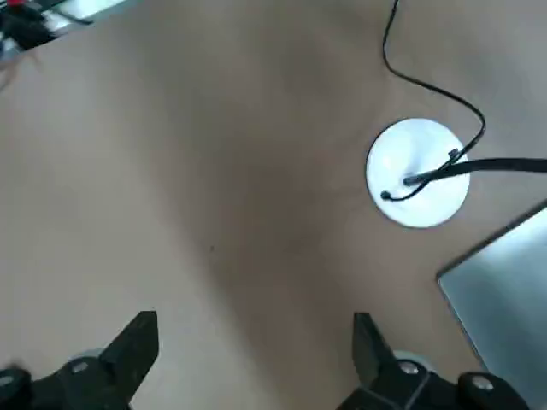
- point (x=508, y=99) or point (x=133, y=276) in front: point (x=133, y=276)
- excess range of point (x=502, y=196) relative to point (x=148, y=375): 71 mm
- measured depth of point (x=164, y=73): 395 mm
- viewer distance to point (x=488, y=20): 458 mm
